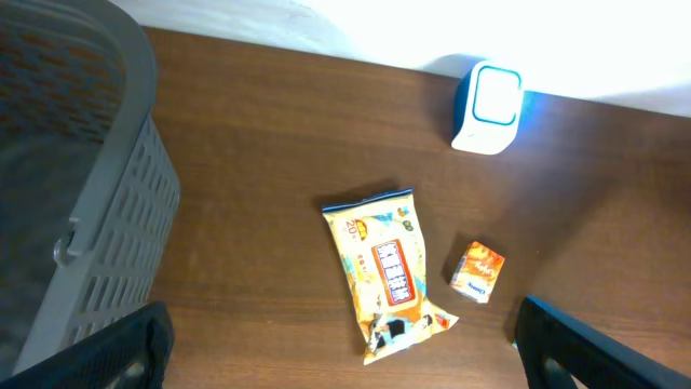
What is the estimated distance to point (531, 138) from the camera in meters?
0.625

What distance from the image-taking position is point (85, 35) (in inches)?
10.73

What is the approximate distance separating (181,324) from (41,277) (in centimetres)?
17.6

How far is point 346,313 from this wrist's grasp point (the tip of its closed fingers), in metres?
0.419

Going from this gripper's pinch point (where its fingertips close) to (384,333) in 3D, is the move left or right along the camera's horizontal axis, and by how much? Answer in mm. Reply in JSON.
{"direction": "right", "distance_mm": 50}

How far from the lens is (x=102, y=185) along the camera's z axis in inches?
7.92

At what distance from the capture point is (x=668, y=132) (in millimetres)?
689

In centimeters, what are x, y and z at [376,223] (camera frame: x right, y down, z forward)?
(4.0, 3.9, 50.0)

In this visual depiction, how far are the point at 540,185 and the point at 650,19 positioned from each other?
0.273 m

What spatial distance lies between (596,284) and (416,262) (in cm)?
33.8

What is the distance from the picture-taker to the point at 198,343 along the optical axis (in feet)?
1.482

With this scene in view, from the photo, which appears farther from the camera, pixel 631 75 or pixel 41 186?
pixel 631 75

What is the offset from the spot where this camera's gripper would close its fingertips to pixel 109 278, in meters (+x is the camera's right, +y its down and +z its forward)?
(-0.197, 0.035, 0.193)

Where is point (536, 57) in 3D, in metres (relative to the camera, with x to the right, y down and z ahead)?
(0.311, -0.228, 0.575)

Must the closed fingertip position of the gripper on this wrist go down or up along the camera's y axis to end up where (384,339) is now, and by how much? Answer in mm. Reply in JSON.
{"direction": "down", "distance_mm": 157}

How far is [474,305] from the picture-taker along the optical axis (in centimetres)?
52.8

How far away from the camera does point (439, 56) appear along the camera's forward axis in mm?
590

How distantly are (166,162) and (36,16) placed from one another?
164mm

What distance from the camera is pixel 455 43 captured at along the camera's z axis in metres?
0.561

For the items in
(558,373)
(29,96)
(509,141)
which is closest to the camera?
(558,373)

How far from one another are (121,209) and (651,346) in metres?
0.768

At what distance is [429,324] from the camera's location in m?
0.461

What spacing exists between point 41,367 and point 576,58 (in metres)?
0.713

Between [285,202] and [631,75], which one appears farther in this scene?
[631,75]

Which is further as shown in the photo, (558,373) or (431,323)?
(431,323)

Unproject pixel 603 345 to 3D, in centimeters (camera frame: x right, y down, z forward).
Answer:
(5.1, 3.0, 7.0)

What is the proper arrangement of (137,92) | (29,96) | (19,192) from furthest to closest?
(19,192)
(29,96)
(137,92)
